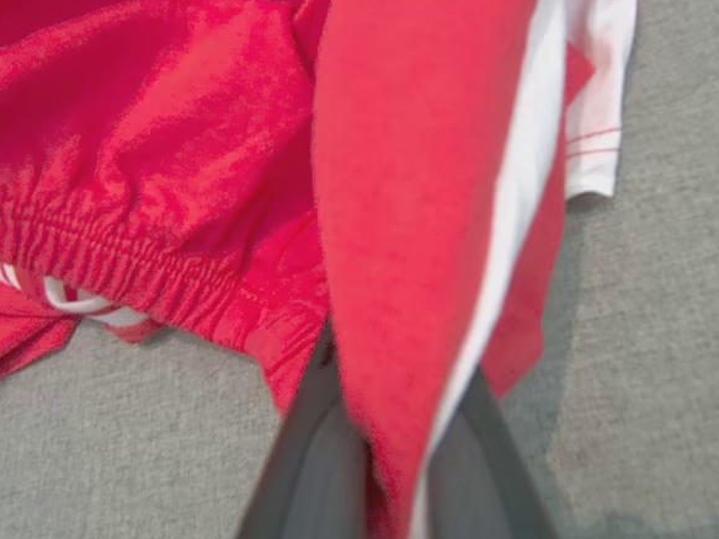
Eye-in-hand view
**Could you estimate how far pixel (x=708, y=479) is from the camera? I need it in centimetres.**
11.9 cm.

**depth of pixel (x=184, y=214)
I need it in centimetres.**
14.4 cm.

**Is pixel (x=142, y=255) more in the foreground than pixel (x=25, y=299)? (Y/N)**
Y.

